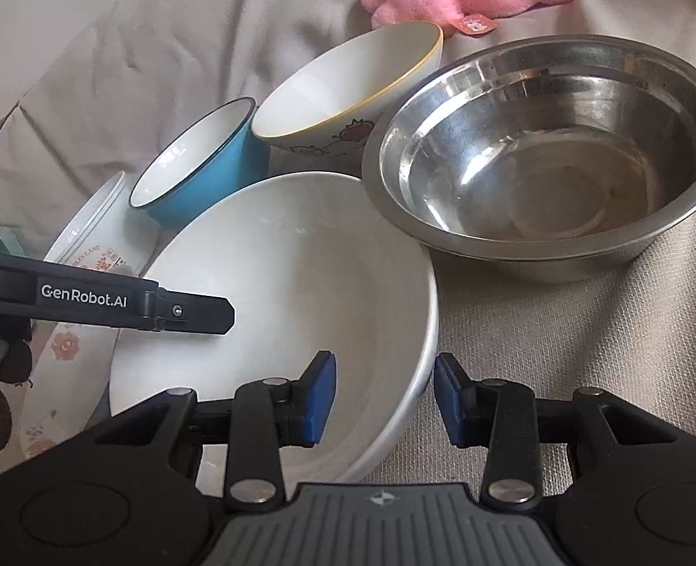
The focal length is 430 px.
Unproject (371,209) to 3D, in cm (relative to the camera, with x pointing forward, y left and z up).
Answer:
(17.1, -0.9, 2.9)

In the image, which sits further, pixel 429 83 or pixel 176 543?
pixel 429 83

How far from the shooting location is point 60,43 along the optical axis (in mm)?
669

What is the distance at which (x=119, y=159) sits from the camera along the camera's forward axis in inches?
24.17

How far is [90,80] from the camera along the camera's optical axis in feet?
1.730

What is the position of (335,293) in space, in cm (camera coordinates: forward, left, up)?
(18.4, 0.5, -0.4)

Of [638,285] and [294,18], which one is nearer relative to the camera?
[638,285]

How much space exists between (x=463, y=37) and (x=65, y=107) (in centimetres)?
59.5

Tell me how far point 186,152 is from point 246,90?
7.74 inches

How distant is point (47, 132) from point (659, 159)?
0.798 metres

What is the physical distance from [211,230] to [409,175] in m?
0.101

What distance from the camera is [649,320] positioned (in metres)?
0.146

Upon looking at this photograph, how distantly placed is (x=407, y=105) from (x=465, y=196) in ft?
0.196

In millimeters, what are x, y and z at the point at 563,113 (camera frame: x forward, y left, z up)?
(215, -122, 96)

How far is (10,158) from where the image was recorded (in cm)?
59.7

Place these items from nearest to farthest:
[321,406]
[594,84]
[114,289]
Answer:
[321,406]
[114,289]
[594,84]

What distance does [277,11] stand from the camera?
0.477 m

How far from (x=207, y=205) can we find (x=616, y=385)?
0.946 feet

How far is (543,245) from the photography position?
0.442 feet

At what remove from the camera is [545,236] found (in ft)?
0.641

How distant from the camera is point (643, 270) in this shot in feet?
0.517

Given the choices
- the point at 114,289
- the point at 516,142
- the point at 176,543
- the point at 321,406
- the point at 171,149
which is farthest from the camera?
the point at 171,149

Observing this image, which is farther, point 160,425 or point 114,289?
point 114,289
